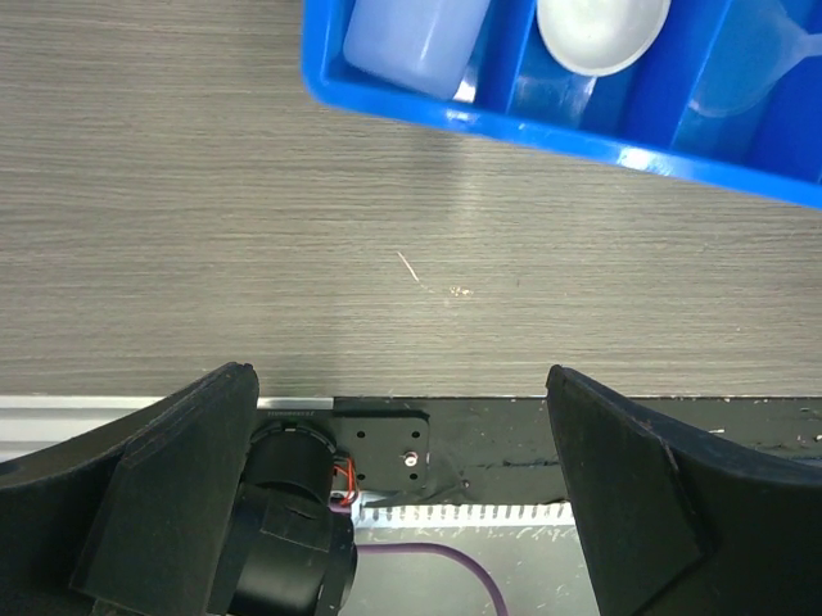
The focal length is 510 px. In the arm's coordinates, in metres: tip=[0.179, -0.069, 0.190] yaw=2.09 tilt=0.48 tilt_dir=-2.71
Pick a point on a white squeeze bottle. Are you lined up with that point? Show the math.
White squeeze bottle: at (412, 44)
Where the gripper would land: (390, 228)
Gap right in the picture ≈ 0.010 m
Gap up in the picture ≈ 0.096 m
Picture right, in the arm's axes = (cos(yaw), sin(yaw)) = (cos(2.09), sin(2.09)) = (-0.496, 0.868)
Picture up, in the arm's axes = (-sin(yaw), cos(yaw)) = (-0.868, -0.496)
Move = gap right × picture right + gap up × picture up = 0.010 × (-0.496, 0.868) + 0.096 × (-0.868, -0.496) = (-0.088, -0.039) m
Goal = tip + move = (0.179, -0.069) + (-0.088, -0.039) = (0.091, -0.108) m
Distance to move = √((-0.088)² + (-0.039)²) = 0.096 m
Lined up (within 0.02 m)? 0.096 ≥ 0.02, so no
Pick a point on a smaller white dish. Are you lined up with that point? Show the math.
Smaller white dish: at (595, 37)
Where the gripper would land: (390, 228)
Gap right in the picture ≈ 0.108 m
Gap up in the picture ≈ 0.106 m
Picture right, in the arm's axes = (cos(yaw), sin(yaw)) = (cos(2.09), sin(2.09)) = (-0.496, 0.868)
Picture up, in the arm's axes = (-sin(yaw), cos(yaw)) = (-0.868, -0.496)
Move = gap right × picture right + gap up × picture up = 0.108 × (-0.496, 0.868) + 0.106 × (-0.868, -0.496) = (-0.146, 0.041) m
Goal = tip + move = (0.179, -0.069) + (-0.146, 0.041) = (0.033, -0.028) m
Distance to move = √((-0.146)² + 0.041²) = 0.152 m
Lined up (within 0.02 m)? 0.152 ≥ 0.02, so no
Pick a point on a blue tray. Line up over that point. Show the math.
Blue tray: at (629, 118)
Where the gripper would land: (390, 228)
Gap right in the picture ≈ 0.132 m
Gap up in the picture ≈ 0.066 m
Picture right, in the arm's axes = (cos(yaw), sin(yaw)) = (cos(2.09), sin(2.09)) = (-0.496, 0.868)
Picture up, in the arm's axes = (-sin(yaw), cos(yaw)) = (-0.868, -0.496)
Move = gap right × picture right + gap up × picture up = 0.132 × (-0.496, 0.868) + 0.066 × (-0.868, -0.496) = (-0.123, 0.082) m
Goal = tip + move = (0.179, -0.069) + (-0.123, 0.082) = (0.056, 0.013) m
Distance to move = √((-0.123)² + 0.082²) = 0.148 m
Lined up already (within 0.02 m)? 0.148 ≥ 0.02, so no
